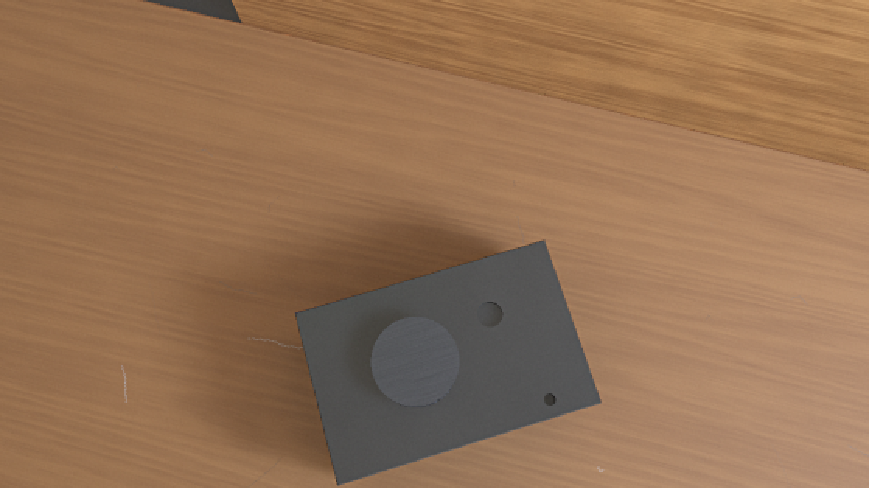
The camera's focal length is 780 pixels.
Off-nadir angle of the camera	14 deg
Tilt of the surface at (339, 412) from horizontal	0 deg
